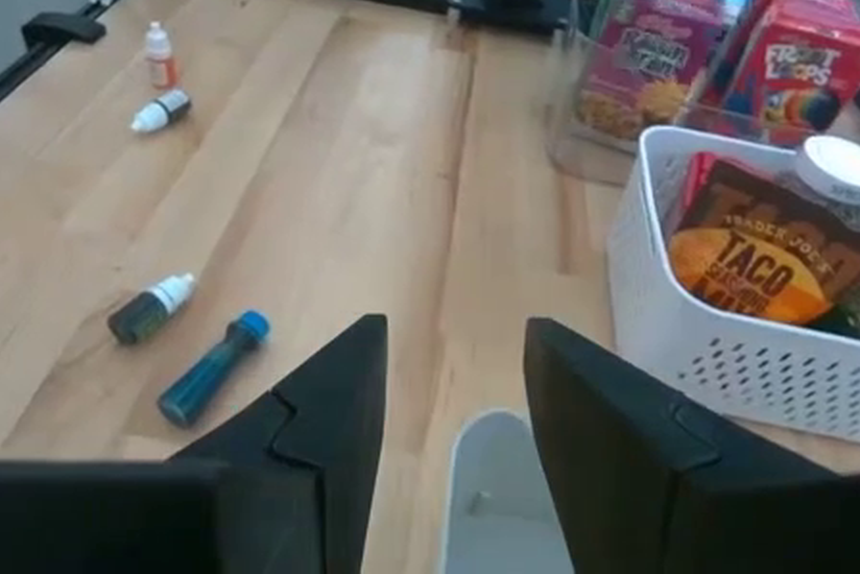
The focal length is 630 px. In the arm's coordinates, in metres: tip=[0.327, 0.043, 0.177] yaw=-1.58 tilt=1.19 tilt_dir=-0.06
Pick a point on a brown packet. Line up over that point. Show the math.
Brown packet: pixel (761, 258)
Where the gripper would land: below the image
Offset right in the image ≈ 0.172 m
Offset up in the image ≈ 0.145 m
Image right, in the arm's axes = (cos(yaw), sin(yaw)) = (cos(-1.58), sin(-1.58)) = (-0.009, -1.000)
Image up, in the arm's axes = (-sin(yaw), cos(yaw)) = (1.000, -0.009)
Move = offset right × image right + offset up × image up = 0.172 × (-0.009, -1.000) + 0.145 × (1.000, -0.009) = (0.143, -0.173) m
New position = tip + move = (0.327, 0.043) + (0.143, -0.173) = (0.470, -0.130) m
Length of the move = √(0.143² + (-0.173)²) = 0.224 m
Lined up to begin with (within 0.02 m)? 0.224 ≥ 0.02, so no
